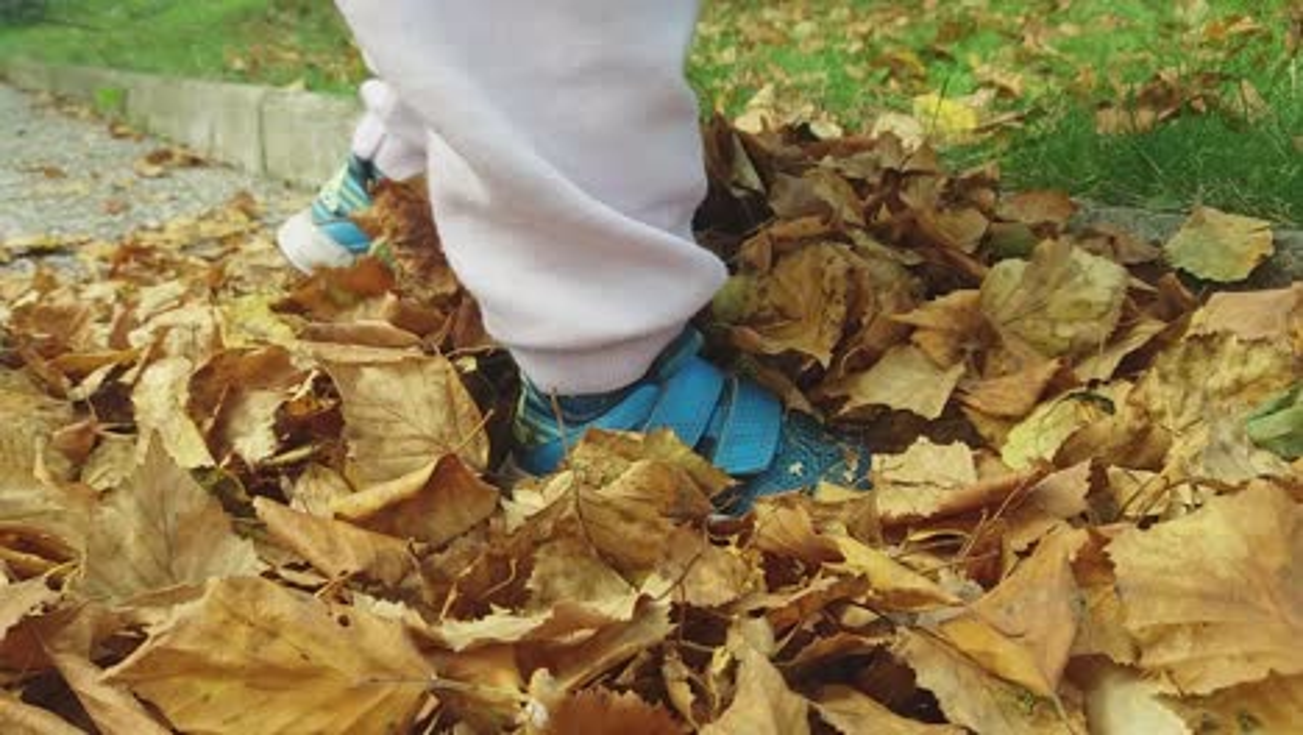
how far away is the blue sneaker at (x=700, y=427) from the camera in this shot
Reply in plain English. As far as I can tell, the blue sneaker at (x=700, y=427) is 938 millimetres from the camera.
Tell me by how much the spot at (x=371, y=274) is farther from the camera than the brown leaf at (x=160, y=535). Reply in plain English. The extra depth of the spot at (x=371, y=274) over the brown leaf at (x=160, y=535) is 280 millimetres.
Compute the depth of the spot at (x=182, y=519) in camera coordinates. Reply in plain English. Looking through the camera, the spot at (x=182, y=519) is about 824 millimetres away.
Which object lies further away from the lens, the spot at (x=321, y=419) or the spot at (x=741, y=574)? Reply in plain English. Of the two, the spot at (x=321, y=419) and the spot at (x=741, y=574), the farther is the spot at (x=321, y=419).
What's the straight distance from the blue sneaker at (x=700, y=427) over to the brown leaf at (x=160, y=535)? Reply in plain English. Measured in 3D, the distance from the blue sneaker at (x=700, y=427) to the brown leaf at (x=160, y=535) is 240 millimetres.
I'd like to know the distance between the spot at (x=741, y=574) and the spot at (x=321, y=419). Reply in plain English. The estimated distance from the spot at (x=321, y=419) to the spot at (x=741, y=574) is 241 millimetres.
